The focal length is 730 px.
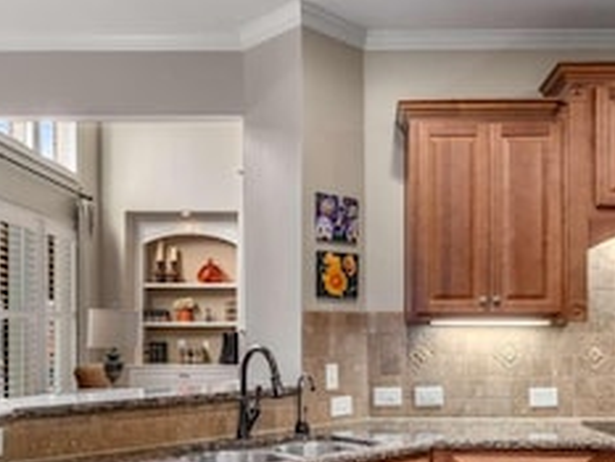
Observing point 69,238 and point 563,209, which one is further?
point 69,238

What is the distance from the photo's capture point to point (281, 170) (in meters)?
3.35

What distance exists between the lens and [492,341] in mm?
3372

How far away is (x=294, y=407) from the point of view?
3.11m

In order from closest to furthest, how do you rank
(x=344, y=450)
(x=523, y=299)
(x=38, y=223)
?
(x=344, y=450) → (x=523, y=299) → (x=38, y=223)

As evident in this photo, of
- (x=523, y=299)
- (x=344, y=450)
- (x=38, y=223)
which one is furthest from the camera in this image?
(x=38, y=223)

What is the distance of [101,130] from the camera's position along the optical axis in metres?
7.86

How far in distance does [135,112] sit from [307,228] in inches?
41.3

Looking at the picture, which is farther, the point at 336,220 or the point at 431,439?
the point at 336,220

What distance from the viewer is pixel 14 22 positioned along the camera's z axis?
3557mm

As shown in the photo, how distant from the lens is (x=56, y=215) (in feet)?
22.3

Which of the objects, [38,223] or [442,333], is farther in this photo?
[38,223]

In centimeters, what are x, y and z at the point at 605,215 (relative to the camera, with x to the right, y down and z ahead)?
(130, -6, 310)

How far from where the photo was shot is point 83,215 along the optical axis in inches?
290

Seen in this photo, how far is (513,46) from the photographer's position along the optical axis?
354 centimetres

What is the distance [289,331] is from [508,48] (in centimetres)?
170

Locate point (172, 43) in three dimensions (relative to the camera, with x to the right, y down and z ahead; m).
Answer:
(-0.61, -0.85, 3.63)

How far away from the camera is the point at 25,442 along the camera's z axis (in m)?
2.41

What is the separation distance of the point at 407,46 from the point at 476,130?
609 millimetres

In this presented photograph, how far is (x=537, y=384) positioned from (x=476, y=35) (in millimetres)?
1675

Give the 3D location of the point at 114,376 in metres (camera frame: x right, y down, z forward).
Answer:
(-1.73, 1.35, 6.65)

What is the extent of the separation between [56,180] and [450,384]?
461cm

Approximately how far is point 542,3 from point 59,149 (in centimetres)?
505
